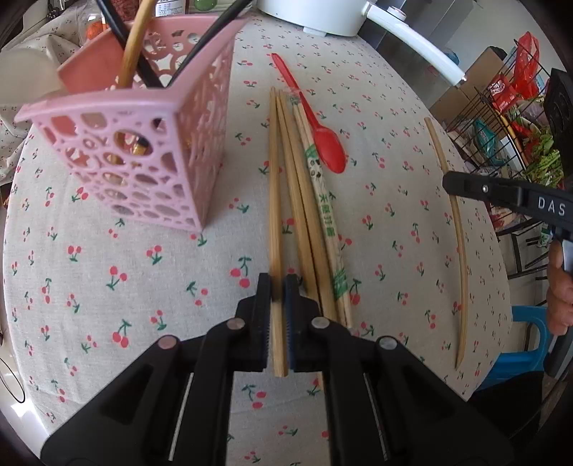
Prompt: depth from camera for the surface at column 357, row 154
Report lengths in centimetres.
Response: 18.4 centimetres

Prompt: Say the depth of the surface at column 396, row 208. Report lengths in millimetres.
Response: 172 millimetres

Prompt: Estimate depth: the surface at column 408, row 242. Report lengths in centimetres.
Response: 16.3 centimetres

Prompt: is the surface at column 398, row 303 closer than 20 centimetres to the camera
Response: yes

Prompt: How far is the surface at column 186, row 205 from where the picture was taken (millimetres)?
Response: 94 millimetres

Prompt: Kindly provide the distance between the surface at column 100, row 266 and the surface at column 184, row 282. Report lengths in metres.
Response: 0.060 metres

